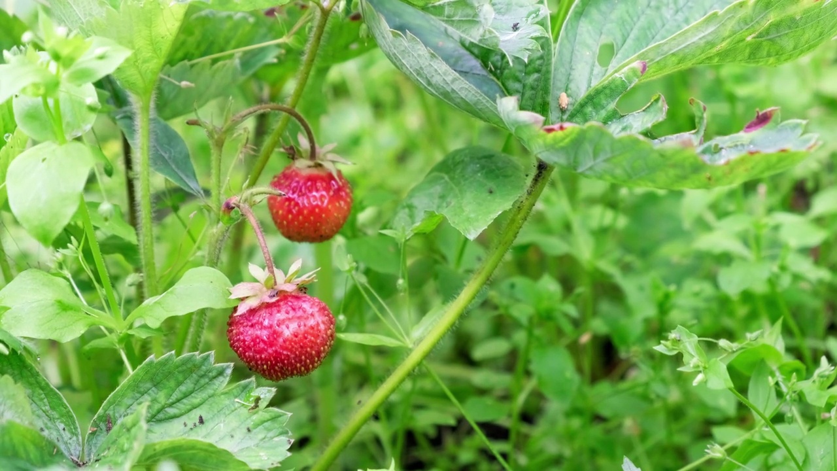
Tell me how far into the scene the green stem at 442,322 sits, measured from the camera. Give it in m. Return JSON.
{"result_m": 0.280}
Give me the range from the camera to the strawberry at 280,324. Give it in m. Return JSON.
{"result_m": 0.268}
What's the 3D distance the point at 798,2 to the point at 320,183? Give it in m. Return JSON.
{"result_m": 0.114}
Work out how far the point at 320,183 is from the camera's viewpoint. Give it in m. Return JSON.
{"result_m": 0.299}
distance from camera to the point at 644,33? Give it in m. Return JSON.
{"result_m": 0.286}
Estimate depth: the point at 798,2. Give it in m. Return JSON.
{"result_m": 0.272}
distance camera the point at 463,14
Give it in m. Return JSON.
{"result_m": 0.275}
